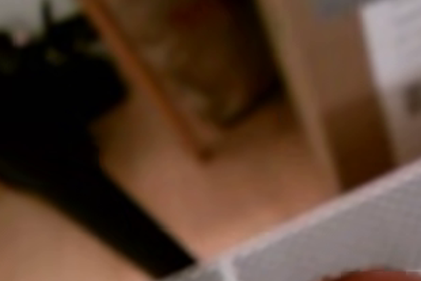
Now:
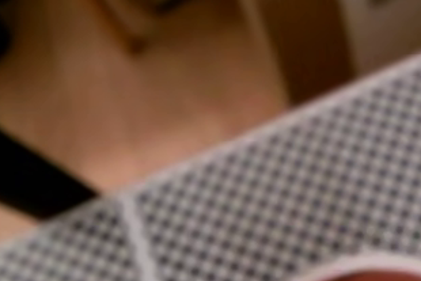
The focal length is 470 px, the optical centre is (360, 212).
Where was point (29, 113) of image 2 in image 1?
hidden
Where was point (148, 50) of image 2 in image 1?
[216, 158]
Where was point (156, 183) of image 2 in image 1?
[249, 250]
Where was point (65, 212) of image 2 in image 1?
[180, 273]
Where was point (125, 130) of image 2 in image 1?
[192, 224]
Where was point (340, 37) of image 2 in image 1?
[383, 140]
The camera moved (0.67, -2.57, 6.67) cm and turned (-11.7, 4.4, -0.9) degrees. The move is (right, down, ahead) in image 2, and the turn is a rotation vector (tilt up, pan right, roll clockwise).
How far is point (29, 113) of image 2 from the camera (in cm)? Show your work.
In image 1: hidden, so can't triangulate
Depth by eye ~ 80.4 cm
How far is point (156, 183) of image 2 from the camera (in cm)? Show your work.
In image 1: (249, 250)
Lens distortion: small
Corrected for the turn = (249, 250) rotated by (11.7, -4.4, 0.9) degrees = (210, 151)
Disparity in x = 210 - 156 = 54 px
Pixels from centre = 210 - 360 = -150 px
Depth = (focal length * move right - pixels from centre * move ahead) / disparity = (470 * 0.67 - (-150) * 6.67) / 54 = (314.9 - (-1000.5)) / 54 = 1315.4 / 54 = 24.4 cm
